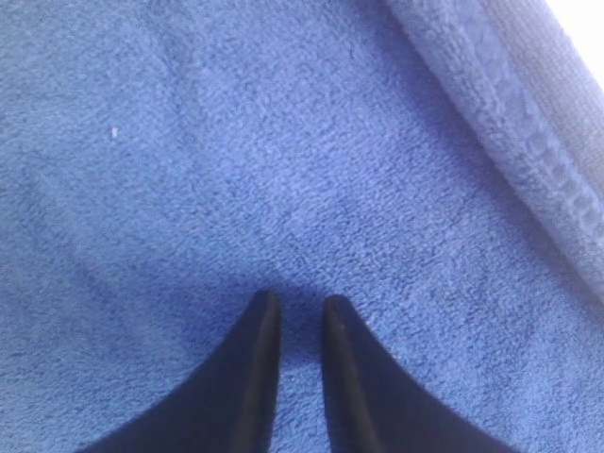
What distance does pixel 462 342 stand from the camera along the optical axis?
114 millimetres

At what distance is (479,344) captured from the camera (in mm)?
115

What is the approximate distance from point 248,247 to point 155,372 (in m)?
0.037

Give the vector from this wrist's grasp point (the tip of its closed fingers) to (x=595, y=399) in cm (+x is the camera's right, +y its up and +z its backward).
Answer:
(7.7, -1.8, -0.1)

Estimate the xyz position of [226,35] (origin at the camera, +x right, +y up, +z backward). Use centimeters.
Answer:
(-1.5, 3.5, -9.4)

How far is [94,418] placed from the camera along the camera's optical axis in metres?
0.110

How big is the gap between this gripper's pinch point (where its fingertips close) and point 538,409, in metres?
0.065

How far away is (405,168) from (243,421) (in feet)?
0.204

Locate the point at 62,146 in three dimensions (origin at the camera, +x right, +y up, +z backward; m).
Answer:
(-0.049, 0.013, -0.096)

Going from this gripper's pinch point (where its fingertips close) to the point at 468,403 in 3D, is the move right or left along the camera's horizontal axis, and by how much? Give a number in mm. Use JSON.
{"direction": "right", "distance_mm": 43}

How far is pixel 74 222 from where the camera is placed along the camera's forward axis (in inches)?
3.93

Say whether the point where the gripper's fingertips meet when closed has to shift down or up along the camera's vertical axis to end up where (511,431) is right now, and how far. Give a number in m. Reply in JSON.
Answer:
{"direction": "down", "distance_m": 0.026}

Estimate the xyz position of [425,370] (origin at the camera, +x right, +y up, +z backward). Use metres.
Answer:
(0.031, -0.040, -0.115)

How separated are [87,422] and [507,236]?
10.7 centimetres

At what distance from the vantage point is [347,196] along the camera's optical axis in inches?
4.08

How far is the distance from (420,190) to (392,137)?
14 mm

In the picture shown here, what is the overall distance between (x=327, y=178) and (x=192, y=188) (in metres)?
0.029

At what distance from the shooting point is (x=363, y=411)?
6.9 cm

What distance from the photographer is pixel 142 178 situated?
99 millimetres

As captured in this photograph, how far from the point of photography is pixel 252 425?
0.221 ft

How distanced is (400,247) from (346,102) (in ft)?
0.116

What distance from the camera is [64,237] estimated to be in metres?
0.101
